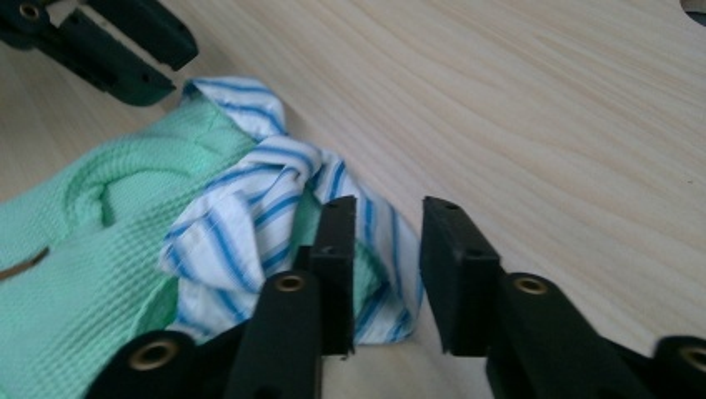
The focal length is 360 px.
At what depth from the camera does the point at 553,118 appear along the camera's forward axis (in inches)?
6.88

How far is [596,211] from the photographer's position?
0.151 metres

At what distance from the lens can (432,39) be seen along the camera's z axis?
0.207 metres

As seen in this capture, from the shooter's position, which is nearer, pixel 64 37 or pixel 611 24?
pixel 64 37

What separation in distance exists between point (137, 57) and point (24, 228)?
0.310 feet

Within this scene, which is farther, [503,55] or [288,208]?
[503,55]

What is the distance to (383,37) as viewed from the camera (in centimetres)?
20.9

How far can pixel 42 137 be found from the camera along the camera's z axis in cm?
18.9

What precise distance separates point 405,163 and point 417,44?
0.271 ft

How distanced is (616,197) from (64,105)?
0.923 feet

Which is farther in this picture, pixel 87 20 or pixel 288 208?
pixel 87 20

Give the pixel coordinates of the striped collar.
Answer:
[252,200]

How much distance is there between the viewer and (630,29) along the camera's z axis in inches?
7.94

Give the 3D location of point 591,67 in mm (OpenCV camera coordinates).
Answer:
(127, -70, 190)

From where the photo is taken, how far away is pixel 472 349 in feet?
0.245

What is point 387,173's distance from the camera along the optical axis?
0.165 metres

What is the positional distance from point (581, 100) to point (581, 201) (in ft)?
0.194

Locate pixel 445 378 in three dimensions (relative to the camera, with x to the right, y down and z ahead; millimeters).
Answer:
(32, 62, 125)
